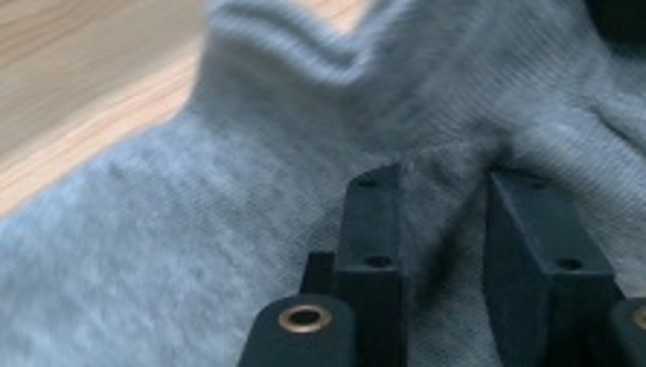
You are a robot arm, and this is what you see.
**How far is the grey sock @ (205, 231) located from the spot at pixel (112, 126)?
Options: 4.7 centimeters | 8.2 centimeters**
4.7 centimeters

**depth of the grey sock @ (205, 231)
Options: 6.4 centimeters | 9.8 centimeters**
9.8 centimeters

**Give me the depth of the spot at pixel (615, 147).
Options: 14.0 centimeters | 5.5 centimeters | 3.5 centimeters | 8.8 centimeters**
8.8 centimeters

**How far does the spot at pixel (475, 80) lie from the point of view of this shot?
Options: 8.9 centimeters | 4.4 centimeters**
8.9 centimeters

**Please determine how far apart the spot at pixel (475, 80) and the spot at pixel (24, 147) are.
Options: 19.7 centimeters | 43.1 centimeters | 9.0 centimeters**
9.0 centimeters

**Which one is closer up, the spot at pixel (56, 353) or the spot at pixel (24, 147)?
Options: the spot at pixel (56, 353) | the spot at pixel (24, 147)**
the spot at pixel (56, 353)

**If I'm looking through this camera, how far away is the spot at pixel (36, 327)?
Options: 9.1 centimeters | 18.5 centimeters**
9.1 centimeters

